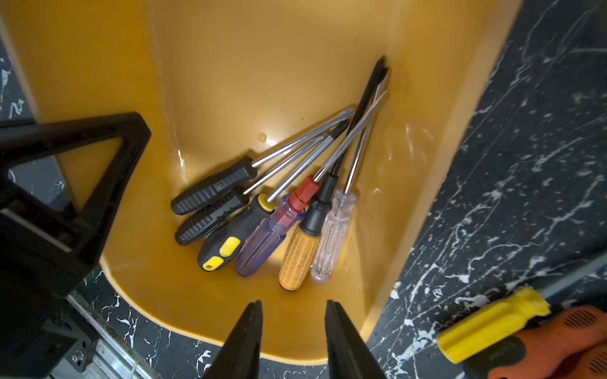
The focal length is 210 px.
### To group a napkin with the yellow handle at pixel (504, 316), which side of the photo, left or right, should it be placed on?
Right.

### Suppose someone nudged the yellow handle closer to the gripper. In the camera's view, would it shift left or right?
Left.

